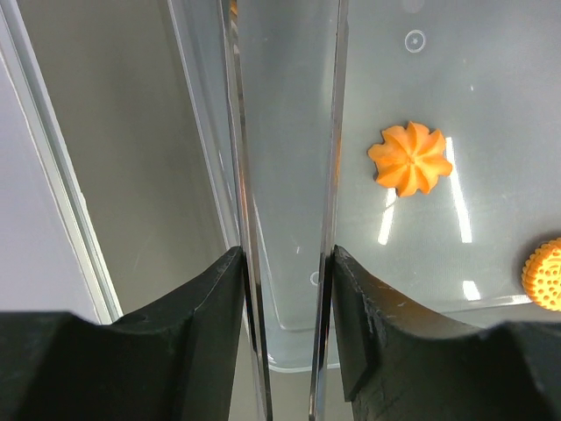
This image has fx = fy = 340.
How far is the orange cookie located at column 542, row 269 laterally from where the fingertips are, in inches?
right: 6.0 in
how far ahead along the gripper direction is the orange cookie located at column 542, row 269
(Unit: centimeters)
2.4 cm
